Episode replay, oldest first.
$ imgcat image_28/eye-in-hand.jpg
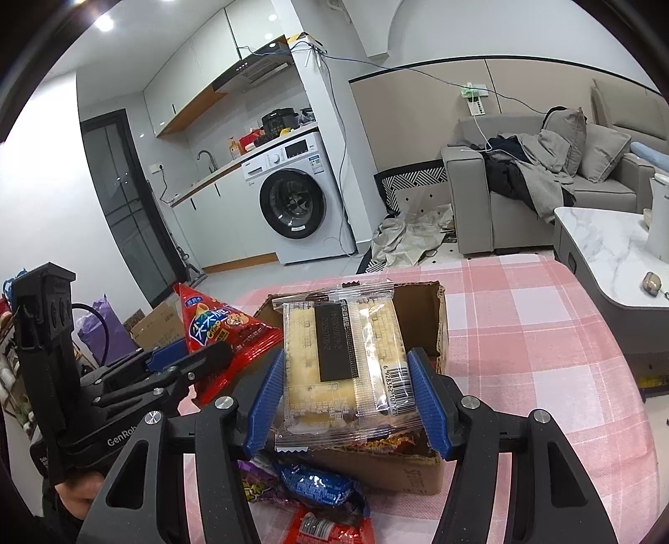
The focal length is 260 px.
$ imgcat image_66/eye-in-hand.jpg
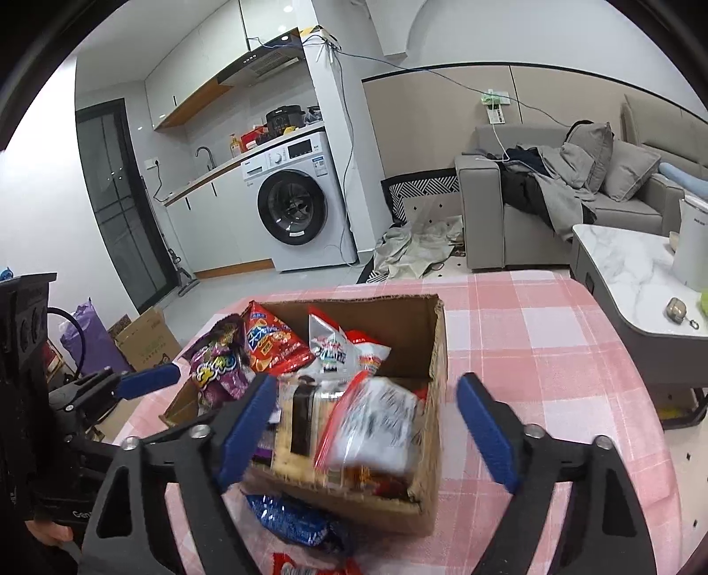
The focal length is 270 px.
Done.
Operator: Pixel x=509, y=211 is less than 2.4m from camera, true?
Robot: yes
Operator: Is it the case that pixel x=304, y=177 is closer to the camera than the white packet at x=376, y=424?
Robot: no
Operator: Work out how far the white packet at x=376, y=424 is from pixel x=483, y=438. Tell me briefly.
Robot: Just about 0.07m.
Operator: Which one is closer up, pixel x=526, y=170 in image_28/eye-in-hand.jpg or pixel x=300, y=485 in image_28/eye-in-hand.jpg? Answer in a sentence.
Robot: Pretty sure it's pixel x=300, y=485 in image_28/eye-in-hand.jpg.
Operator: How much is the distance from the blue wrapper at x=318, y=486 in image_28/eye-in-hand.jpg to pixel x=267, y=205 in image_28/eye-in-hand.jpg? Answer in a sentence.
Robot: They're about 1.91m apart.
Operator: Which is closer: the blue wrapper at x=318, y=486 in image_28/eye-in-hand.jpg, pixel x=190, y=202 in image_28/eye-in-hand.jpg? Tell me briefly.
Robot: Should be the blue wrapper at x=318, y=486 in image_28/eye-in-hand.jpg.
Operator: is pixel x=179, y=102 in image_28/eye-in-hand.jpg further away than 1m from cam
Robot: yes
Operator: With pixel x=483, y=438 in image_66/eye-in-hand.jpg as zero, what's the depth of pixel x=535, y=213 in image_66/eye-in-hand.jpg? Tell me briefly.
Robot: About 0.97m further away.
